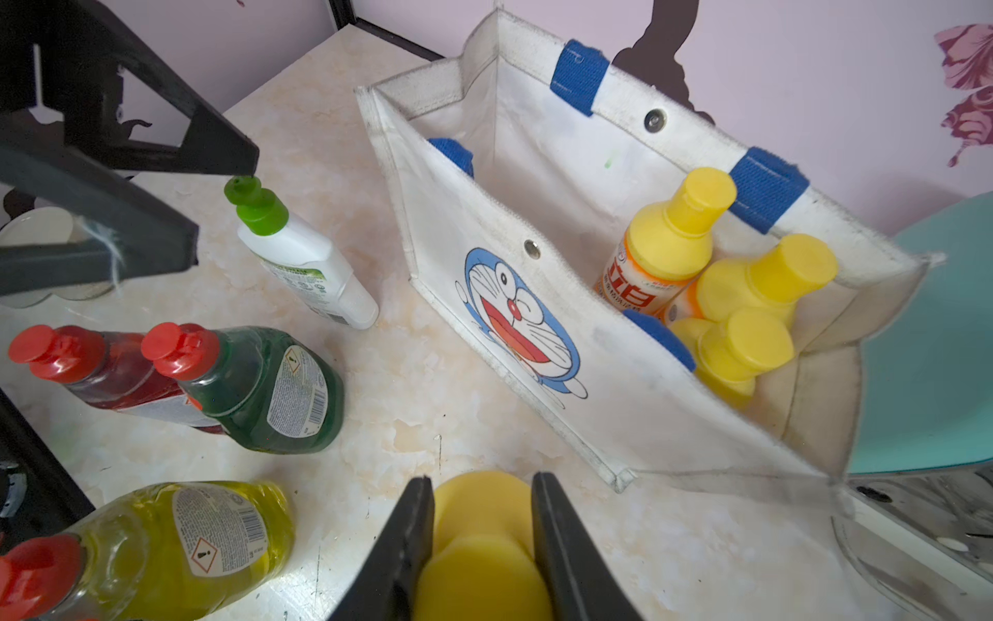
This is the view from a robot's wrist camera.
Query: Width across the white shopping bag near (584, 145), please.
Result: 0.309 m
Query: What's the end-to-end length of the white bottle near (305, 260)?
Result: 0.194 m
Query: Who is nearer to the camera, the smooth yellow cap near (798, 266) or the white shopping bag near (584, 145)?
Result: the smooth yellow cap
